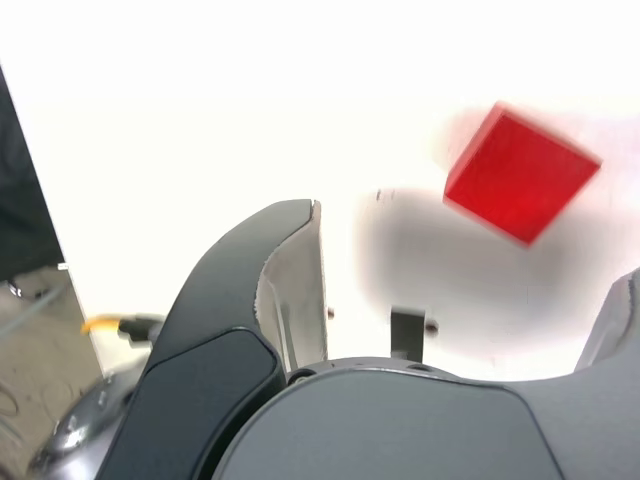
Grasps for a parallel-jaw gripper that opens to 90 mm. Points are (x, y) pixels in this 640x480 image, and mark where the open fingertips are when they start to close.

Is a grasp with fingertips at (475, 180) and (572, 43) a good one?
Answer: No

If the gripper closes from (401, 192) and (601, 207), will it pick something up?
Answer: Yes

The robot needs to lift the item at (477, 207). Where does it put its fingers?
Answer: [[460, 216], [562, 103]]

